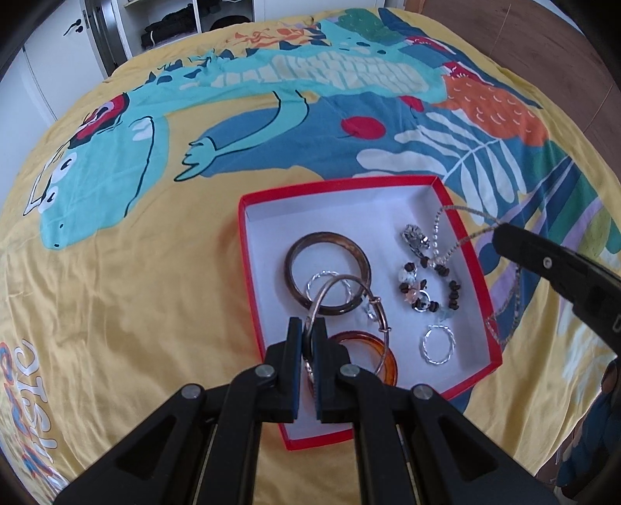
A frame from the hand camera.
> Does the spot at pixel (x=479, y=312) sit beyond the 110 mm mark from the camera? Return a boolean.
true
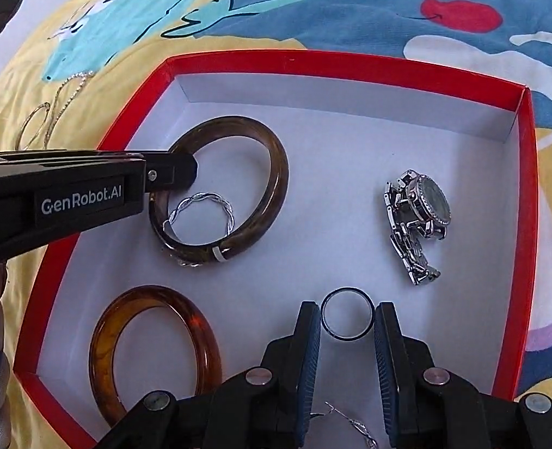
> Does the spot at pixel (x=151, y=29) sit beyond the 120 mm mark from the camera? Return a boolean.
true
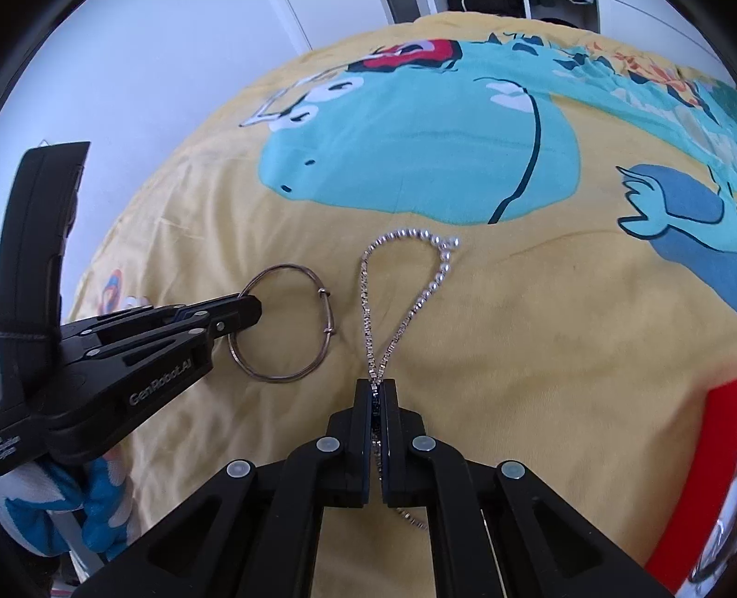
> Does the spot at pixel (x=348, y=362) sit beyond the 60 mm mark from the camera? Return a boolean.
true
